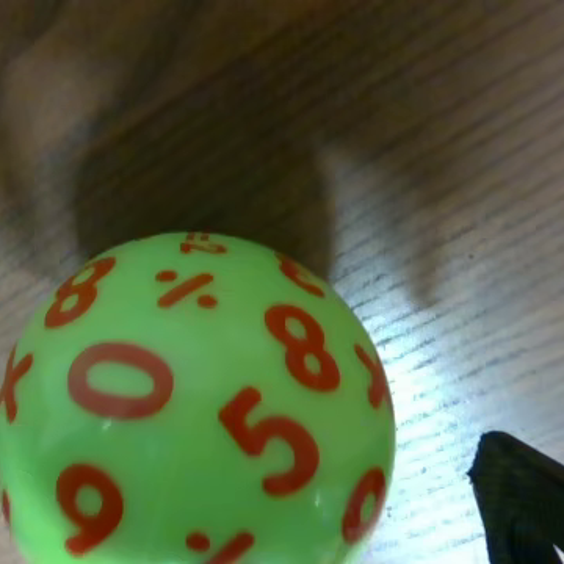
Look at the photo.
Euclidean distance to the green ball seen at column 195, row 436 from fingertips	4 cm
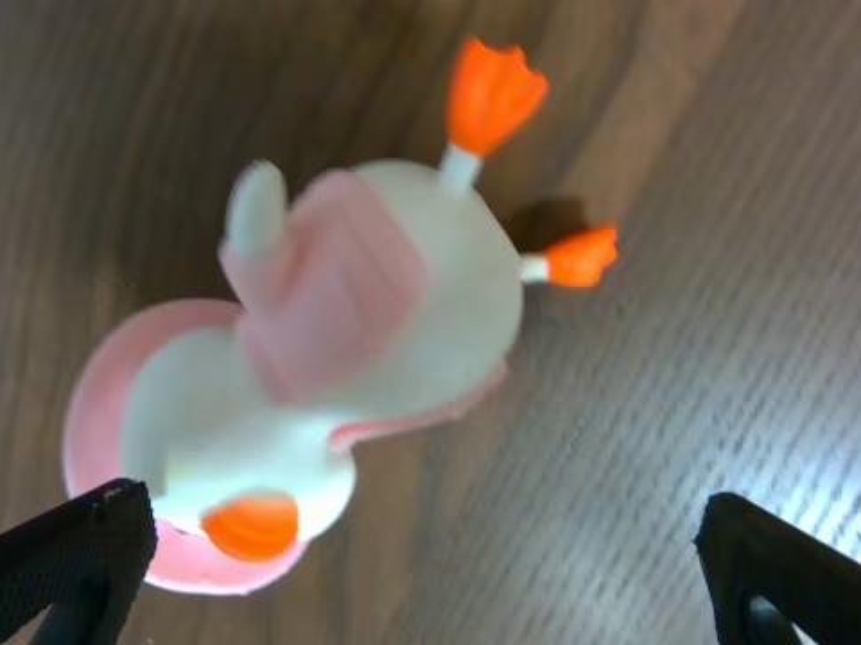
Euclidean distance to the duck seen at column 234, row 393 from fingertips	4 cm
